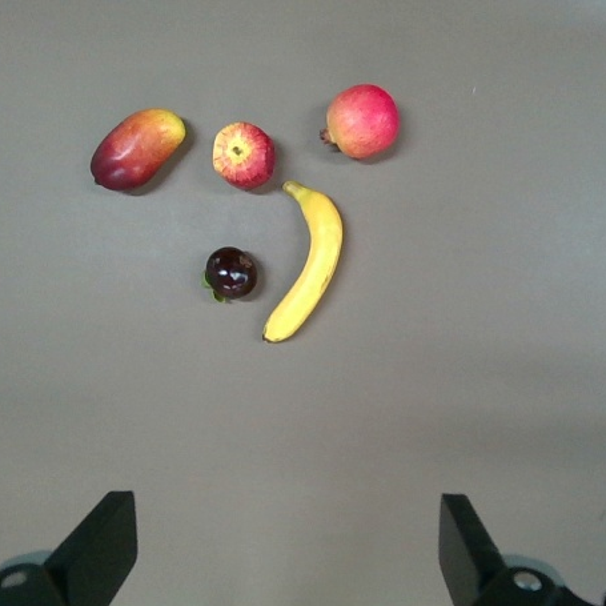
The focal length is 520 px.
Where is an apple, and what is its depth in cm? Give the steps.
Pixel: (243, 152)
Endpoints: (220, 131), (268, 179)
Size in the image = √((268 − 220)² + (179 − 131)²) = 68 px
Physical size ≈ 7.2 cm
Depth = focal length × physical size ÷ size in the image = 520 × 7.2 ÷ 68 = 55.1 cm
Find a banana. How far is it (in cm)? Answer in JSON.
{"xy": [309, 260], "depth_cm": 59.0}
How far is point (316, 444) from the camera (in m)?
0.648
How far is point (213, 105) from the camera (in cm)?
62.1
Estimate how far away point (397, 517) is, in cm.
64.8
